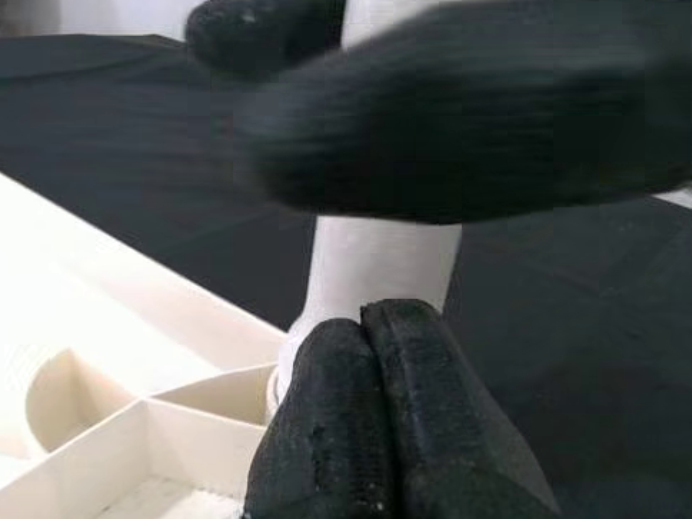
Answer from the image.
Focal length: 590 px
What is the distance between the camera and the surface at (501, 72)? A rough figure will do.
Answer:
0.07 meters
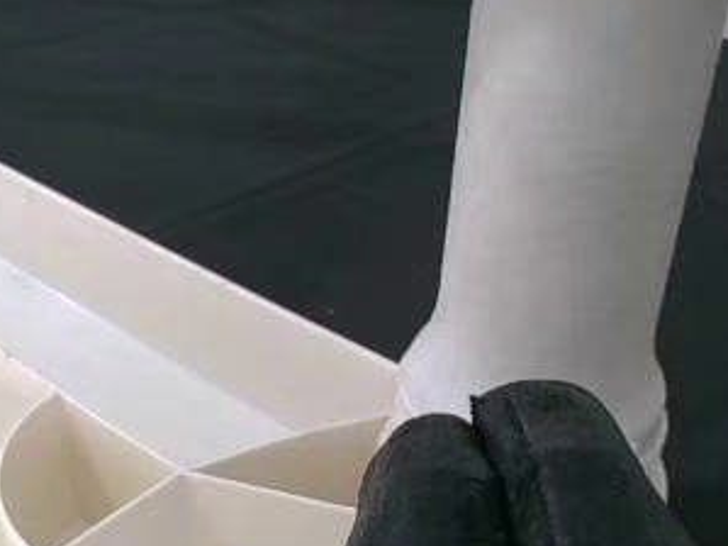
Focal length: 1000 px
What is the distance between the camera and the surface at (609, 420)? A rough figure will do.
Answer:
0.08 meters
